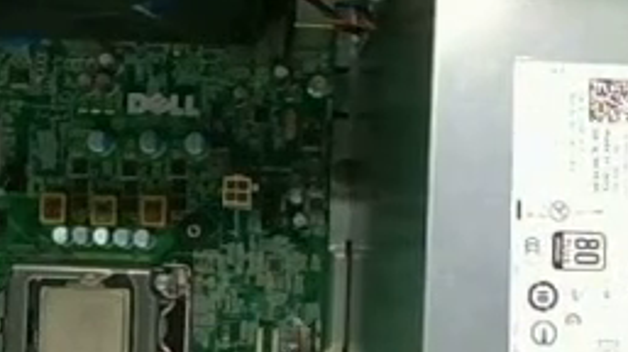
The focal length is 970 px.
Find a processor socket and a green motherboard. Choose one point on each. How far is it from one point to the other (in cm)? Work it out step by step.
Processor socket: pixel (86, 328), depth ≈ 34.9 cm
Green motherboard: pixel (59, 272), depth ≈ 35.2 cm
Offset across the image ≈ 2.3 cm
Depth offset = 35.2 - 34.9 = 0.3 cm
Distance = sqrt(offset across the image^2 + depth offset^2) = sqrt(2.3^2 + 0.3^2) = 2.3 cm
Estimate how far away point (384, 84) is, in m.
0.292
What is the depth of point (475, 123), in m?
0.217
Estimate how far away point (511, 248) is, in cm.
21.5
